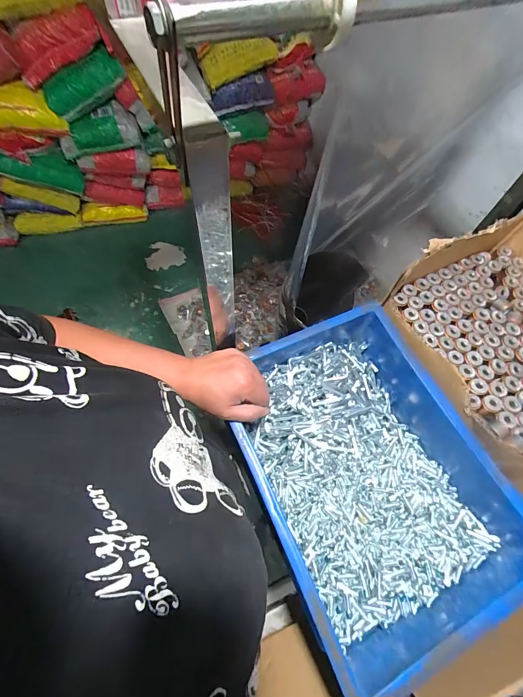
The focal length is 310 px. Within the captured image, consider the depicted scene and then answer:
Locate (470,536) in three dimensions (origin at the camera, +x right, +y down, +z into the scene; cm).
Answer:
(29.9, 27.0, 44.9)

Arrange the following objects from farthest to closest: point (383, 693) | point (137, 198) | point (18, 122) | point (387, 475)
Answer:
point (137, 198) > point (18, 122) > point (387, 475) > point (383, 693)

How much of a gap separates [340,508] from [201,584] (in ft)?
1.014

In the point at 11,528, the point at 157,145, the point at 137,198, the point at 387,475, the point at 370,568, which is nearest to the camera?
the point at 11,528

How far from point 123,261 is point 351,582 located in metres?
1.814

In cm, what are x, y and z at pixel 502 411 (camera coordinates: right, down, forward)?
(32.1, 8.4, 41.8)

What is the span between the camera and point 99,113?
138.0 cm

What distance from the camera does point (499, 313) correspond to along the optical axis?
1.580ft

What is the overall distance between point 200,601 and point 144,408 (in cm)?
14.1

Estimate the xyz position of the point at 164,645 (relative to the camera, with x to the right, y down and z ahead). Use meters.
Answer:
(-0.053, 0.163, 0.171)

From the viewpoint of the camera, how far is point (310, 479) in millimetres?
479

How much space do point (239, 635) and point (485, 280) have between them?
56.7 centimetres

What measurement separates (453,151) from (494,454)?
1.044m

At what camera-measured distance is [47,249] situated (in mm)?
1744

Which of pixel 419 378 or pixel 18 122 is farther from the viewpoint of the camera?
pixel 18 122

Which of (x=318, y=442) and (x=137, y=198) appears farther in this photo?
(x=137, y=198)

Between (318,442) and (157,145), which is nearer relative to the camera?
(318,442)

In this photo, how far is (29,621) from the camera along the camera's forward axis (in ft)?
0.471

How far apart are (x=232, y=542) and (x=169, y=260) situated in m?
1.765

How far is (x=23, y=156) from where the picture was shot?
138.1 centimetres

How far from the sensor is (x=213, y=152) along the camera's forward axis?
325 millimetres

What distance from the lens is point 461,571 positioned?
42.1cm

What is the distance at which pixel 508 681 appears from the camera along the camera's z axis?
36.6cm
